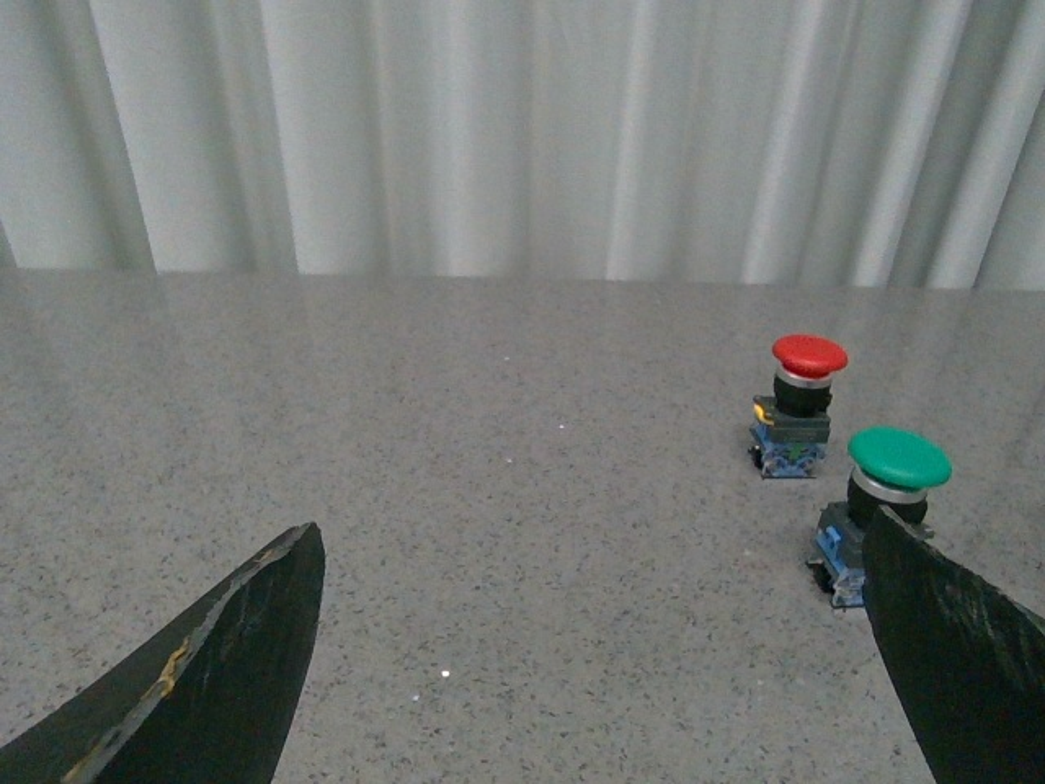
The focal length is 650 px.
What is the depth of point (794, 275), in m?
0.672
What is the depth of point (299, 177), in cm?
62.2
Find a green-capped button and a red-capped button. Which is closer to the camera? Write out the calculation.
Green-capped button: pixel (902, 458), depth ≈ 26.2 cm
Red-capped button: pixel (807, 355), depth ≈ 33.8 cm
Compare the depths: 26.2 < 33.8
Closer to the camera: green-capped button
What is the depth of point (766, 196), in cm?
62.7
